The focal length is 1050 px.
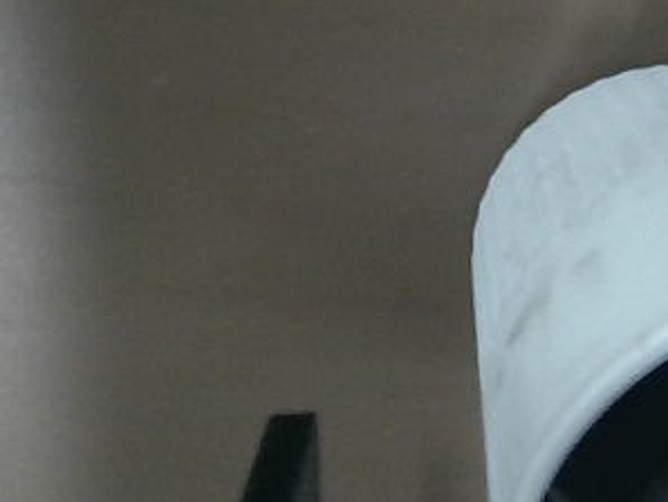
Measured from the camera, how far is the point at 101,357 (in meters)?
0.24

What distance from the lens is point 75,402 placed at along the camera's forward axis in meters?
0.25

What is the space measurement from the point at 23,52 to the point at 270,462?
118mm

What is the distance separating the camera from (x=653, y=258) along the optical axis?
13.9 centimetres

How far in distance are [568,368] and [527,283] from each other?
0.03m

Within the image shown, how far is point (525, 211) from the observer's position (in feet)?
0.60

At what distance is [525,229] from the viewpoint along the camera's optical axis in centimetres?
17.7

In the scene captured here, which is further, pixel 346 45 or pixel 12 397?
pixel 12 397

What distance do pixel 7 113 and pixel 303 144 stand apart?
0.200 ft

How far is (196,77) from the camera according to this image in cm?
21.2

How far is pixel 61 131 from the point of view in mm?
220

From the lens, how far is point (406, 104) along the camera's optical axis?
211 millimetres

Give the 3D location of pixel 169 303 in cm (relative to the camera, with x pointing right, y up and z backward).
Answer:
(-3.6, -1.1, -23.6)

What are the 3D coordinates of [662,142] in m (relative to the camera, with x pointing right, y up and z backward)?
(0.054, 0.018, -0.169)

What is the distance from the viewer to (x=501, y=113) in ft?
0.69

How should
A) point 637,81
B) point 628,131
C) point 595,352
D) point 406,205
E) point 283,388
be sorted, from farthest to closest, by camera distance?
point 283,388
point 406,205
point 637,81
point 628,131
point 595,352

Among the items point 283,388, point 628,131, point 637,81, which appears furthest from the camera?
point 283,388

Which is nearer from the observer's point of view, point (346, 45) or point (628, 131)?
point (628, 131)

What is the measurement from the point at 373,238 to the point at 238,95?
1.65 inches

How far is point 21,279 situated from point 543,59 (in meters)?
0.12

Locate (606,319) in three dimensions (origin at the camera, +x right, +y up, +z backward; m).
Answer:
(0.035, -0.009, -0.134)

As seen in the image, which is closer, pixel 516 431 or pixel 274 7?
pixel 516 431
